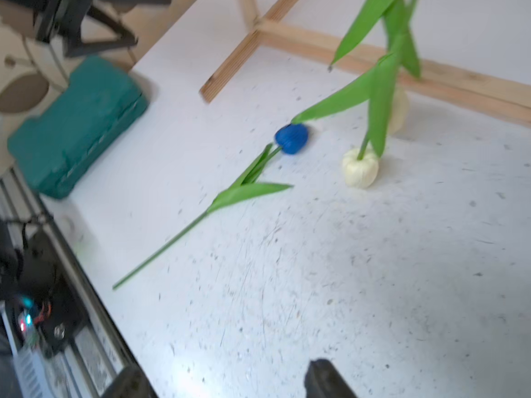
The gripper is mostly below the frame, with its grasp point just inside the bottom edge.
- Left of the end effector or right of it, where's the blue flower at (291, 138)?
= right
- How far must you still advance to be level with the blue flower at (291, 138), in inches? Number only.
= 12.4
